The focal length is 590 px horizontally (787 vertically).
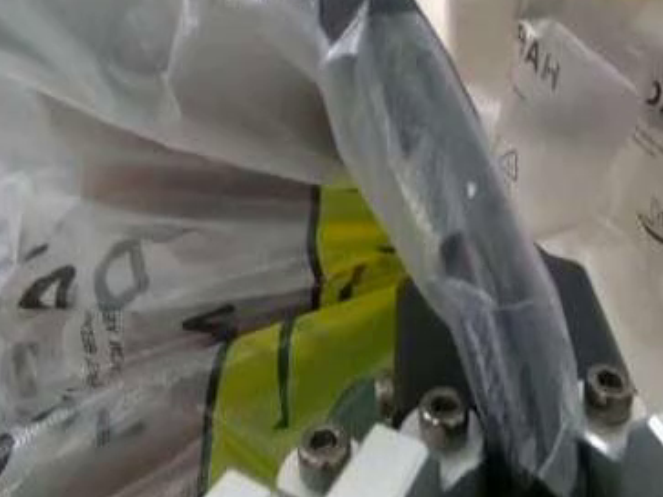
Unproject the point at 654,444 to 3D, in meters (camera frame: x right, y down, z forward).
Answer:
(0.044, 0.020, 0.076)

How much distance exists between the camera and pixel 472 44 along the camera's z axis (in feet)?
1.451

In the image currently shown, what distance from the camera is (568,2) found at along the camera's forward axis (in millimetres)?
373

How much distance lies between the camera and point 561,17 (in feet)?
1.240

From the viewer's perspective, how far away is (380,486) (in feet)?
0.250

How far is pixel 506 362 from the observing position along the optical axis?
93mm

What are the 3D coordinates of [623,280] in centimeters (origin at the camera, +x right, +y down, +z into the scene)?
(22.3, 1.9, 42.8)

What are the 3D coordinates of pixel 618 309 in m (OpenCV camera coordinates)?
(0.230, 0.037, 0.450)

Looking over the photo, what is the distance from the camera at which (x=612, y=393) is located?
0.090m

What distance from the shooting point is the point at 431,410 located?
0.310 ft

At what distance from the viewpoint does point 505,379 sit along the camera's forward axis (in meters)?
0.093

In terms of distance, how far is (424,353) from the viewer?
0.106 metres

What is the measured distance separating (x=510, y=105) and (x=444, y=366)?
1.146ft
